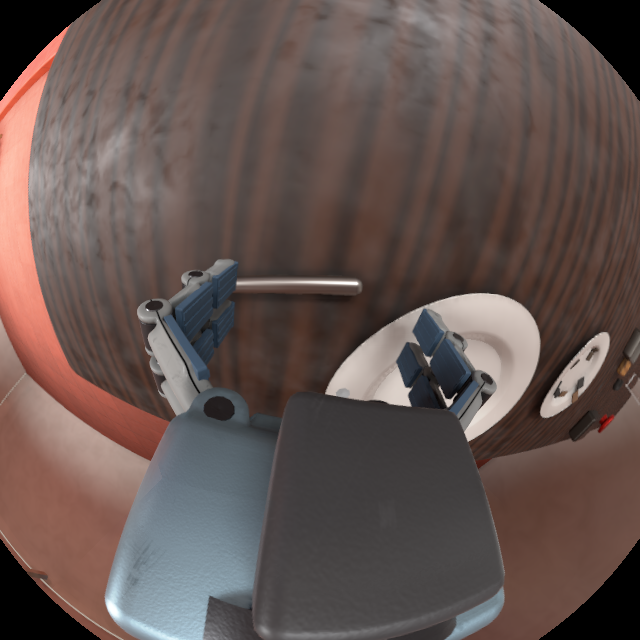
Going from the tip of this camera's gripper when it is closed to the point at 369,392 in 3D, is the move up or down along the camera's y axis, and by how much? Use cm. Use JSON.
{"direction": "down", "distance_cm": 7.6}

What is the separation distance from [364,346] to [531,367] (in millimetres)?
230

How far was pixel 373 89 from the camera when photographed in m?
0.102

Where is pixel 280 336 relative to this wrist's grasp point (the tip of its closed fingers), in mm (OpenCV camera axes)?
(-40, 17, 60)

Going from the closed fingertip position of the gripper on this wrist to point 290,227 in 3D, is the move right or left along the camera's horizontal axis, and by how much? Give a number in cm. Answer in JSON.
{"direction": "left", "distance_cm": 2.5}

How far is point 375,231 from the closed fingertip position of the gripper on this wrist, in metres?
0.073

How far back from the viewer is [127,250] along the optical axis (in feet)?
0.546

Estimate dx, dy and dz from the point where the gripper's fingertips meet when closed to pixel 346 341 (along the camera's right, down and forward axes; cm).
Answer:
(2.0, 2.2, 6.0)

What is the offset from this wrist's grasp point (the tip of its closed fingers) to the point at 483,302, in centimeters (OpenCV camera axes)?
(13.4, -1.3, 1.4)

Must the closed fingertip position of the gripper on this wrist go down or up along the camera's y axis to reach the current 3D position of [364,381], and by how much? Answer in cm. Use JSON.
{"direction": "down", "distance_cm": 6.1}

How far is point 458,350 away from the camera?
0.105 meters

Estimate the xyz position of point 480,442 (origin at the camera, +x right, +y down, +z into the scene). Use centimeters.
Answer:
(30.1, 23.0, 32.3)

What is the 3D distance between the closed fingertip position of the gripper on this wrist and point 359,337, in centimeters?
6.7

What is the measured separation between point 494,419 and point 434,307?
0.807ft

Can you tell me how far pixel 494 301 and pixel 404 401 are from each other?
147 millimetres

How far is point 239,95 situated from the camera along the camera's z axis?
0.344 feet

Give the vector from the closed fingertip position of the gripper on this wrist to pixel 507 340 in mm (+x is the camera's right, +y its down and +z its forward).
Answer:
(189, 23, 35)

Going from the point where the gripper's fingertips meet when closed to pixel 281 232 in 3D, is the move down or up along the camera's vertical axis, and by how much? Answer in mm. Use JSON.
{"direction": "up", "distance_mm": 62}

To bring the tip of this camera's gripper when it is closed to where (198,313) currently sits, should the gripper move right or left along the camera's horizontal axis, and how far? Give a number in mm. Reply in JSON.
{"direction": "left", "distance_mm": 57}

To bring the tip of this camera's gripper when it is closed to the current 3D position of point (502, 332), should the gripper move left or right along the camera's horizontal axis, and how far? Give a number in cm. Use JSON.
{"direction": "right", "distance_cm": 17.5}
